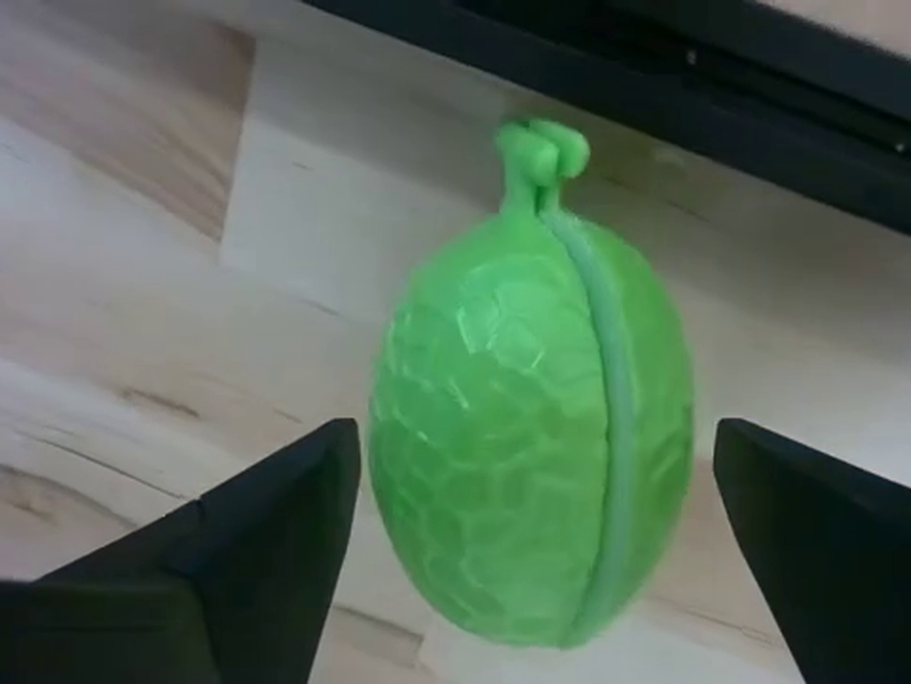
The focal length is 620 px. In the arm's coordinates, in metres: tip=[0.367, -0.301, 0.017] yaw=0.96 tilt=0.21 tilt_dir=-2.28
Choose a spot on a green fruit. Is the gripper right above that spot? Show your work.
Green fruit: pixel (536, 456)
Where the gripper would land: (556, 445)
Error right in the picture ≈ 0.000 m
Error up in the picture ≈ 0.010 m
Picture right, in the arm's axes = (cos(yaw), sin(yaw)) = (cos(0.96), sin(0.96)) = (0.574, 0.819)
Picture up, in the arm's axes = (-sin(yaw), cos(yaw)) = (-0.819, 0.574)
Move = error right × picture right + error up × picture up = 0.000 × (0.574, 0.819) + 0.010 × (-0.819, 0.574) = (-0.008, 0.006) m
Target = tip + move = (0.367, -0.301) + (-0.008, 0.006) = (0.359, -0.295) m
Length of the move = √((-0.008)² + 0.006²) = 0.010 m
Lined up (within 0.02 m)? 0.010 < 0.02, so yes
